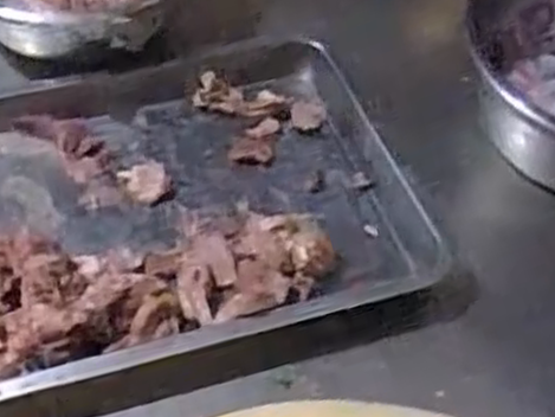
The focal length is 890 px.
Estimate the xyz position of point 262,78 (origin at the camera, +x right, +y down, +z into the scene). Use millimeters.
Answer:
(-14, -117, 805)

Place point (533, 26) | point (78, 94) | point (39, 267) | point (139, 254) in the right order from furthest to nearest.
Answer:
1. point (533, 26)
2. point (78, 94)
3. point (139, 254)
4. point (39, 267)

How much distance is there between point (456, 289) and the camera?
66.2cm

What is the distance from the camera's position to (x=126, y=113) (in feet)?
2.595

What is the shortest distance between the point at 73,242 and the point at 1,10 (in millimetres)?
206

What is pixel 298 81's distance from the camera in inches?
31.71

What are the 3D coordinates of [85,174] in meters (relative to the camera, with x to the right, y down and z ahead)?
(-0.160, -0.028, 0.739)

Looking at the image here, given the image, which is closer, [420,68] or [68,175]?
[68,175]

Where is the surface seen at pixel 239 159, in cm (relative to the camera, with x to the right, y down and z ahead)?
(-3.2, -4.2, 76.3)

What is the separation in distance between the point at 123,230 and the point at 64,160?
0.088 meters

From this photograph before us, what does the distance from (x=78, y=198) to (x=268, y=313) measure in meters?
0.204

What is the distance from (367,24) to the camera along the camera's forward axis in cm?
96.0

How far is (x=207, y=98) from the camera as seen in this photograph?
2.602 ft

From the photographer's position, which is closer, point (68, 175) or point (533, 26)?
point (68, 175)

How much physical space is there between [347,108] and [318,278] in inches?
6.80

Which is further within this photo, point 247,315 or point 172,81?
point 172,81

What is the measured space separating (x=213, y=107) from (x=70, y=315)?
0.263 meters

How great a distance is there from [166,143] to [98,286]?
0.591ft

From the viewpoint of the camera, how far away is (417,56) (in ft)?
3.006

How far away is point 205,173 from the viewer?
2.462 feet

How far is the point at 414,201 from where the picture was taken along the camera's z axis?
2.273 feet

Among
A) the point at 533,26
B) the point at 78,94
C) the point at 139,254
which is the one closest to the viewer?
the point at 139,254

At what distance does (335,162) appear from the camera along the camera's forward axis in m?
0.773
